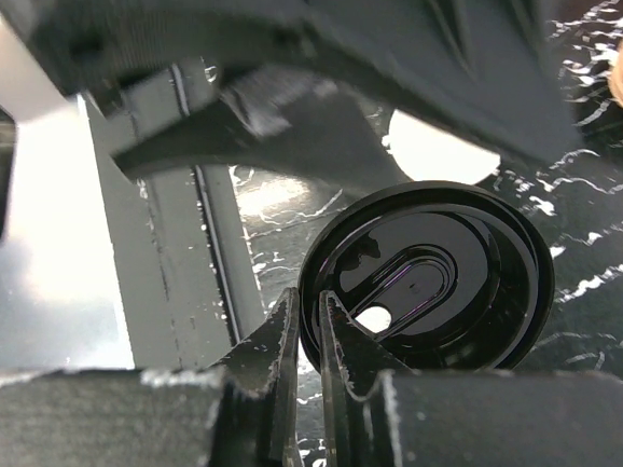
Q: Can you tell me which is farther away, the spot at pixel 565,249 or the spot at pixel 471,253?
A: the spot at pixel 565,249
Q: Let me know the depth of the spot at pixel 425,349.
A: approx. 164 millimeters
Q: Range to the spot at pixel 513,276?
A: approx. 150 millimeters
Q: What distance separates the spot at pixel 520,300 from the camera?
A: approx. 150 millimeters
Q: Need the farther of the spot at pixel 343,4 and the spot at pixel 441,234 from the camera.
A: the spot at pixel 441,234
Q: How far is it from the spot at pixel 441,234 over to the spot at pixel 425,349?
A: approx. 48 millimeters
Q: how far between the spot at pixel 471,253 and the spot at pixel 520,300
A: approx. 24 millimeters
